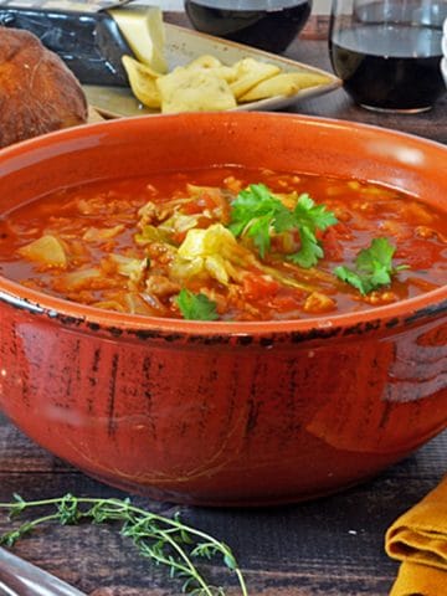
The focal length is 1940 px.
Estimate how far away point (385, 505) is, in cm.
81.3
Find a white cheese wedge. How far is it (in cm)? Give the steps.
Position in the image: (143, 34)
Edges: (128, 8), (165, 71)
Size in pixels = sqrt((165 - 128)^2 + (71 - 8)^2) = 73 px
Physical size: about 4.7 cm
Distance = focal length * physical size / size in pixels = 1940 * 4.7 / 73 = 124.9 cm
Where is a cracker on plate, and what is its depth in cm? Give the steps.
Position in the image: (194, 91)
Edges: (158, 88), (234, 96)
Size in pixels = sqrt((234 - 158)^2 + (96 - 88)^2) = 76 px
Physical size: about 4.6 cm
Distance = focal length * physical size / size in pixels = 1940 * 4.6 / 76 = 117.4 cm
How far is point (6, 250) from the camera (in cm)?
84.6
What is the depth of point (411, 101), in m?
1.231
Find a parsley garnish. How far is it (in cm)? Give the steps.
Position in the image: (279, 220)
Edges: (231, 205), (323, 230)
Size in pixels = sqrt((323 - 231)^2 + (230 - 205)^2) = 95 px
Physical size: about 4.1 cm
Distance = focal length * physical size / size in pixels = 1940 * 4.1 / 95 = 83.7 cm
